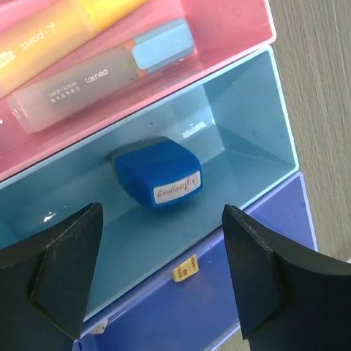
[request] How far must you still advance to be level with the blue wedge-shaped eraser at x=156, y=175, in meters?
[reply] 0.022 m from the fingertips.
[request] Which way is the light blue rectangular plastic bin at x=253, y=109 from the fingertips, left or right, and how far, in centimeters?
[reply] Just about 5.6 cm right.
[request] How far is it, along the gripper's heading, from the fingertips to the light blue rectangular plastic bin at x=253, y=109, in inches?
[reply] 2.4 in from the fingertips.
